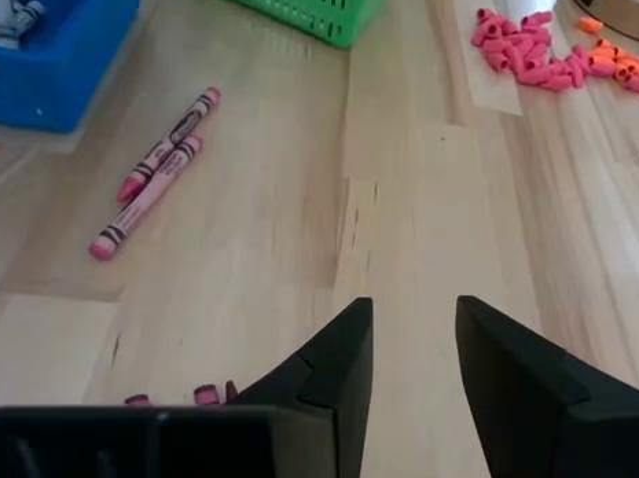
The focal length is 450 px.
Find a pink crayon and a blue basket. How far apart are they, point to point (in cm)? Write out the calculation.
Pink crayon: pixel (113, 235), depth ≈ 19.9 cm
Blue basket: pixel (25, 88), depth ≈ 19.8 cm
Gap in the image plane ≈ 7.7 cm
Depth gap = 19.9 - 19.8 = 0.1 cm
Total distance = sqrt(gap in the image plane^2 + depth gap^2) = sqrt(7.7^2 + 0.1^2) = 7.7 cm
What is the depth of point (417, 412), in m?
0.193
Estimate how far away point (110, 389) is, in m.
0.171
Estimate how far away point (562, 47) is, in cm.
40.6
